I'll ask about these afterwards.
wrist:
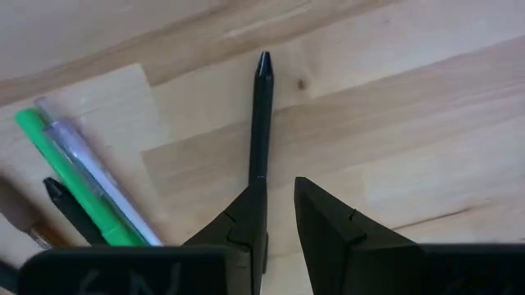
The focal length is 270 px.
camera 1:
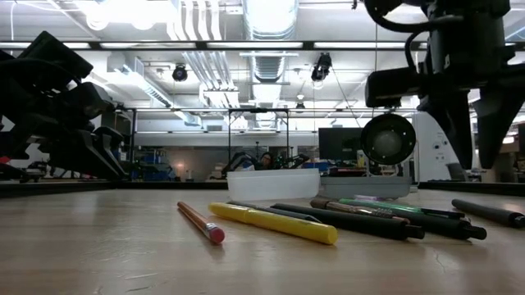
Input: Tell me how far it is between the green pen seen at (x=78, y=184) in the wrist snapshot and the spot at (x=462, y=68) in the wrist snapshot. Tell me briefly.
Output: It's about 0.211 metres.
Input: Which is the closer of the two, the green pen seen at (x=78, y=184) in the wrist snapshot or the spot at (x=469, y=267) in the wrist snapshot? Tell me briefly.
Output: The spot at (x=469, y=267) in the wrist snapshot is closer.
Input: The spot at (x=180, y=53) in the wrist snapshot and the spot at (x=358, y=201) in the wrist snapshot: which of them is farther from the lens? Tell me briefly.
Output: The spot at (x=358, y=201) in the wrist snapshot sits farther back.
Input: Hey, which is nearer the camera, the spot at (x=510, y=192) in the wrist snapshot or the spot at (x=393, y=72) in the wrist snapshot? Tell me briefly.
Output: Going with the spot at (x=393, y=72) in the wrist snapshot.
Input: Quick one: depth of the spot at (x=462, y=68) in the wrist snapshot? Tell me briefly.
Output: I'd estimate 0.136 metres.
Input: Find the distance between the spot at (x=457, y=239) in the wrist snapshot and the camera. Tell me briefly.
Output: The camera is 0.171 metres from the spot at (x=457, y=239) in the wrist snapshot.
